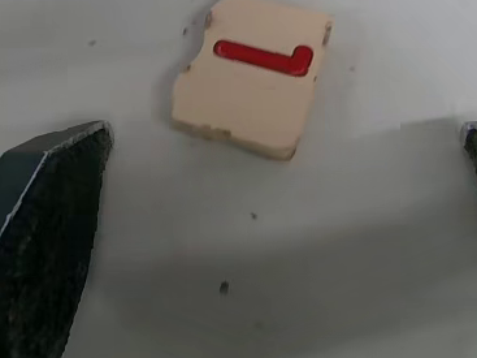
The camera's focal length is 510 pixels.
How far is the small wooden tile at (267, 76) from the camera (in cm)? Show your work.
Physical span ≈ 2.6 cm
Edge pixels: (196, 56), (314, 90)
Apparent span = √((314 − 196)² + (90 − 56)²) = 123 px
Depth = focal length × physical span ÷ apparent span = 510 × 2.6 ÷ 123 = 10.8 cm
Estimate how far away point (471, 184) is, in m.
0.101
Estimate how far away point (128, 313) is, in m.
0.088
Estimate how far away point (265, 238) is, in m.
0.095
